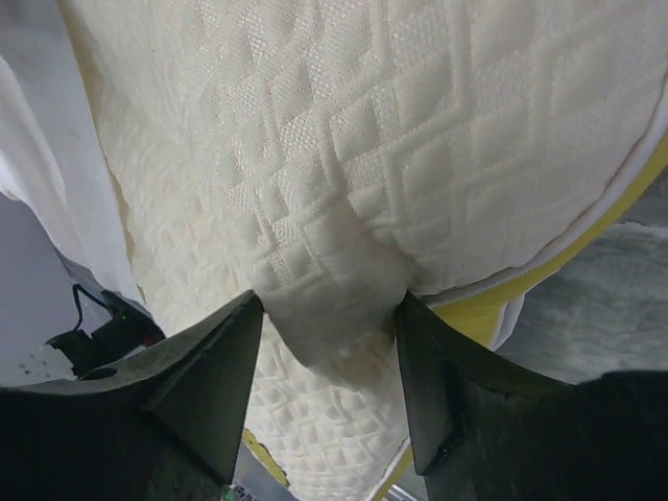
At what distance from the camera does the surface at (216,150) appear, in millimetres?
121

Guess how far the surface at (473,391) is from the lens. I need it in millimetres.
62

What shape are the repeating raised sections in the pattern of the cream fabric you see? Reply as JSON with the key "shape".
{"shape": "diamond"}

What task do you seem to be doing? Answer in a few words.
Gripping and handling quilted fabric

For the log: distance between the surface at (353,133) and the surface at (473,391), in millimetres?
64

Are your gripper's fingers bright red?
No, the gripper's fingers are black.

